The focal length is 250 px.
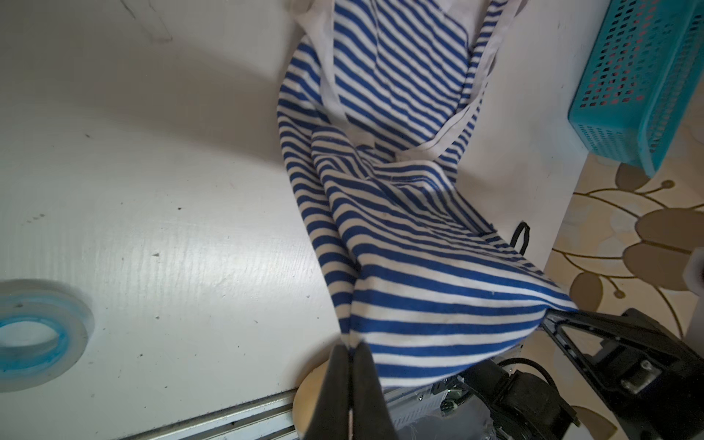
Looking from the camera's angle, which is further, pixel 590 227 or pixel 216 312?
pixel 590 227

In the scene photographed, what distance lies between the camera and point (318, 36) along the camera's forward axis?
16.8 cm

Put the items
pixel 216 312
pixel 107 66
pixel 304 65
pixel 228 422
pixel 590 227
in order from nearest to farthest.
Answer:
1. pixel 107 66
2. pixel 304 65
3. pixel 216 312
4. pixel 228 422
5. pixel 590 227

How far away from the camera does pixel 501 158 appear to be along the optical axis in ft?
1.181

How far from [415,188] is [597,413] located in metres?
0.726

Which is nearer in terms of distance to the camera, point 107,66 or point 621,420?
point 107,66

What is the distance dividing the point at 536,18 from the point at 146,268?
492mm

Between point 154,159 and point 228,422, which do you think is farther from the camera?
point 228,422

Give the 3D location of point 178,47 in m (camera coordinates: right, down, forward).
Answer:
(-0.100, -0.094, 0.142)

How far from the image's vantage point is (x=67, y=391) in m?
0.157

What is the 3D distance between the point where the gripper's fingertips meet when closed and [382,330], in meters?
0.021

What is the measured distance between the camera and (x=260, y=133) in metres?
0.177

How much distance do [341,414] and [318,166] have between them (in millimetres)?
128

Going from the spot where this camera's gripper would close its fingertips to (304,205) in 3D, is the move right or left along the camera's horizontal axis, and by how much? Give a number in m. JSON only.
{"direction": "left", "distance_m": 0.026}

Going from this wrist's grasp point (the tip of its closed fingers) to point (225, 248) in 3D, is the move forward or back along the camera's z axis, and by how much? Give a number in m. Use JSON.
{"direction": "forward", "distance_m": 0.091}

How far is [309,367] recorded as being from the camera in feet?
0.865

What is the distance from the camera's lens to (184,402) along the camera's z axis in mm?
201

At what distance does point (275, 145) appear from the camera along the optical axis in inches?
7.29

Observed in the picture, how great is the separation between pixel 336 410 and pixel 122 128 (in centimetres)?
17.4

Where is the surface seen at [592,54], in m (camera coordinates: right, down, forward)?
(0.418, -0.268, 0.424)

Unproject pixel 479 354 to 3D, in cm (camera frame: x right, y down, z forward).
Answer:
(8.0, 7.8, 15.3)

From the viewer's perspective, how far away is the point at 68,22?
0.119m

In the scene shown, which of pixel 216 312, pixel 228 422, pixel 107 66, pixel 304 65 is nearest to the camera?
pixel 107 66

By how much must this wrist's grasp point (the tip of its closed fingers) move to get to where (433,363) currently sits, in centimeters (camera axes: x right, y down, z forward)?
(4.2, 1.7, 3.0)

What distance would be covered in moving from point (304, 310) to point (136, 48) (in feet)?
0.703

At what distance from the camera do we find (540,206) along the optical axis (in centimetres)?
48.4

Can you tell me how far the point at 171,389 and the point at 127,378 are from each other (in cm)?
3.3
